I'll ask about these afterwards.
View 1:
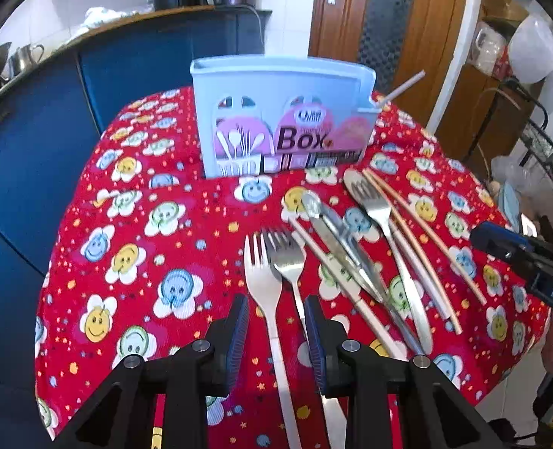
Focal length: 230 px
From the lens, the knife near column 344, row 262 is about 0.171 meters away.
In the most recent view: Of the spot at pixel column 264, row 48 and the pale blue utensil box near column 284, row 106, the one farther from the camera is the spot at pixel column 264, row 48.
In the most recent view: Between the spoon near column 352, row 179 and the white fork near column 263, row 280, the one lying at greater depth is the spoon.
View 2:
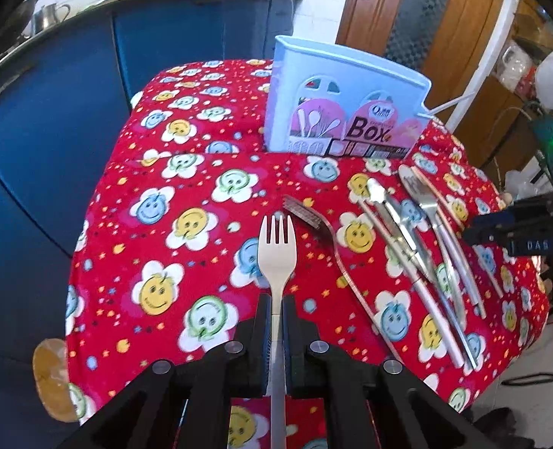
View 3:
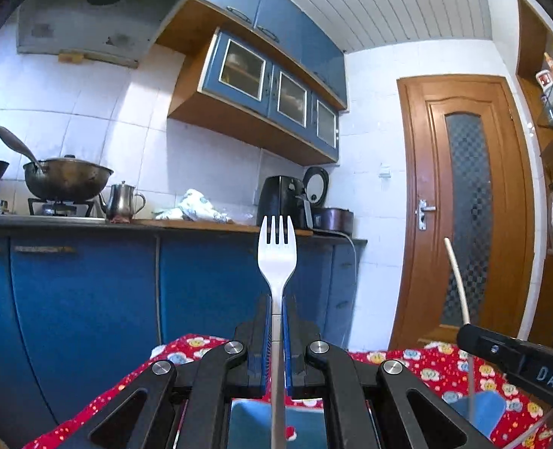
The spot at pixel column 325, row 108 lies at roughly 1.441 meters from the camera.
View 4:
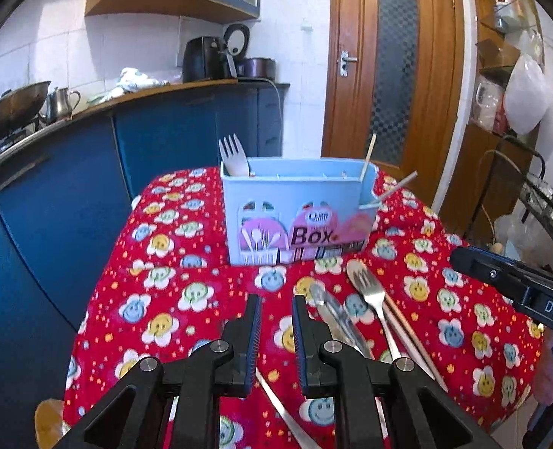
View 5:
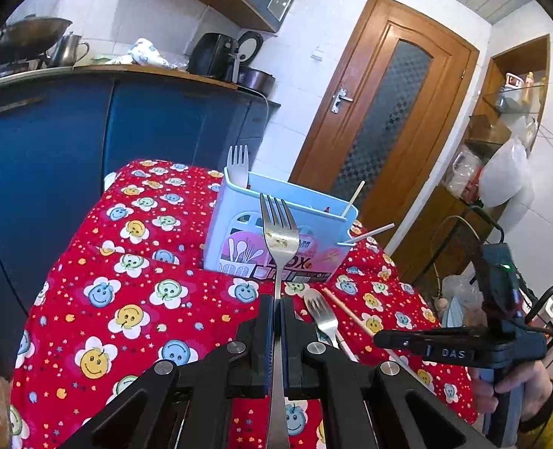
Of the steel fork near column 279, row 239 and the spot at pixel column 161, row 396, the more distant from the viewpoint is the steel fork near column 279, row 239.
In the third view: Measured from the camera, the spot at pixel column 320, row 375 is 0.066 meters away.
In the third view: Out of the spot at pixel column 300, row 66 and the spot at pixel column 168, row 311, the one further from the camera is the spot at pixel column 300, row 66.
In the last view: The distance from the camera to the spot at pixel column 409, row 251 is 1.355 meters.
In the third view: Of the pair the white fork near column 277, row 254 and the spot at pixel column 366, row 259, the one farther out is the spot at pixel column 366, row 259.
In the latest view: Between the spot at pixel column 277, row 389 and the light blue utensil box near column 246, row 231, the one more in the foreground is the spot at pixel column 277, row 389.
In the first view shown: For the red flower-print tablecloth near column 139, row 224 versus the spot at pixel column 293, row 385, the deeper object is the red flower-print tablecloth near column 139, row 224.
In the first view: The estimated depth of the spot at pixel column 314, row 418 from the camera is 0.104 meters.
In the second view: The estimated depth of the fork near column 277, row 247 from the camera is 0.146 meters.
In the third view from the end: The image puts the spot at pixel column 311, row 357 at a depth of 0.072 meters.
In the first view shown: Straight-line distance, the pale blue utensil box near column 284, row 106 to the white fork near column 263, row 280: 0.143 meters.
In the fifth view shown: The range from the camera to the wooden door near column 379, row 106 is 1.281 meters.
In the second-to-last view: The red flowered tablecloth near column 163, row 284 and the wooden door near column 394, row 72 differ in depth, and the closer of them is the red flowered tablecloth.
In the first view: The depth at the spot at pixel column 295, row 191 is 0.218 meters.
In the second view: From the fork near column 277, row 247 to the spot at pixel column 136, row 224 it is 0.116 meters.
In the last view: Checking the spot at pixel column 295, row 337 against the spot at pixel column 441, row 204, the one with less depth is the spot at pixel column 295, row 337.
